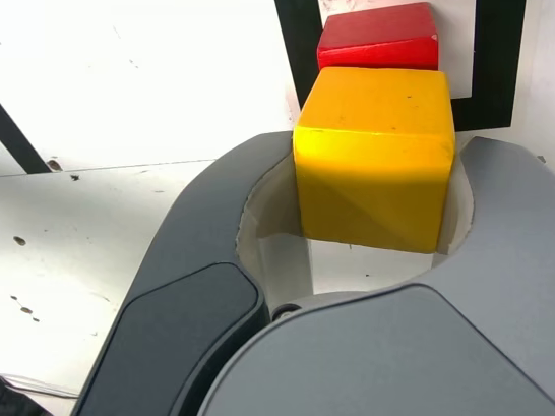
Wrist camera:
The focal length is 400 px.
- When the red cube at 396,37 is dragged toward the photo's centre, which side of it leads, left or right?
- Left
- Suppose a sheet of paper hides the photo's left half. Would most of the red cube at 396,37 be hidden?
- No
